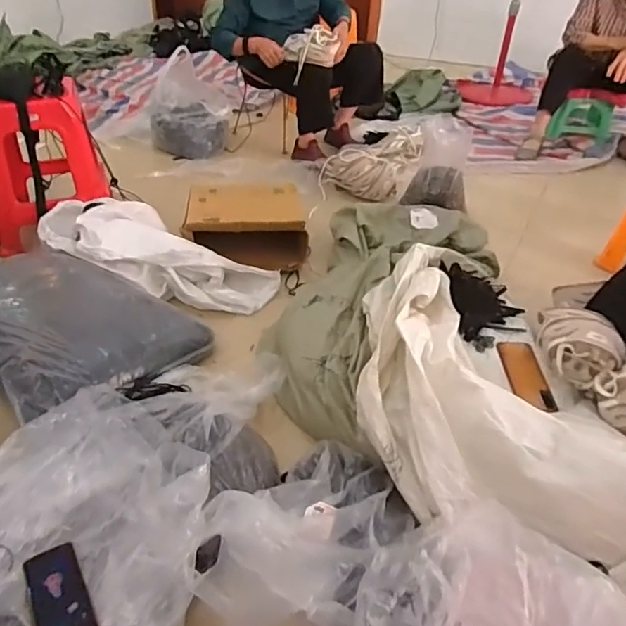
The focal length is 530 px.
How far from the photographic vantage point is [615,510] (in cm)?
96.4

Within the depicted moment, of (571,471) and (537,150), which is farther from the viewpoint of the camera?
(537,150)

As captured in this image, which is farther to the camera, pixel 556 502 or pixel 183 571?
pixel 556 502

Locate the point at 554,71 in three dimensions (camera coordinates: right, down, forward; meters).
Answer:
(1.034, -1.073, 2.451)

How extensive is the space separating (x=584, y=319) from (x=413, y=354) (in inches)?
15.13

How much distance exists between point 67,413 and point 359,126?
6.807 ft

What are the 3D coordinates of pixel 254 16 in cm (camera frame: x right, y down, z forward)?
(-28.2, -137.0, 236.3)

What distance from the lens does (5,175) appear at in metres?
1.601

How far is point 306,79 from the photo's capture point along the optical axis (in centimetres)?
219.8

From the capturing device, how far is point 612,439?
0.983 m

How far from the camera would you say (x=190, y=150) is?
239.9 cm

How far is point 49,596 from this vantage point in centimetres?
70.7

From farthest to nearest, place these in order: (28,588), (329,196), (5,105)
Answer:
(329,196)
(5,105)
(28,588)

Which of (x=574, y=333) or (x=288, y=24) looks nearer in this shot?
(x=574, y=333)

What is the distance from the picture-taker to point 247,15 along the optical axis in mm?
2339

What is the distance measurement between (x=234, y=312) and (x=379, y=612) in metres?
0.909

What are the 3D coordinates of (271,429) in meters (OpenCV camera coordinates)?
(-0.108, 0.270, 1.254)

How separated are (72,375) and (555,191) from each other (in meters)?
2.078

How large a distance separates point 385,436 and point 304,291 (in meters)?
0.486

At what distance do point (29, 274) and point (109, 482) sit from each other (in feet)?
2.447

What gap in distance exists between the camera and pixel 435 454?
944 millimetres

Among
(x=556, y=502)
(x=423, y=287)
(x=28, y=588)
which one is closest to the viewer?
(x=28, y=588)

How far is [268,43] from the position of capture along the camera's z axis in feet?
6.988
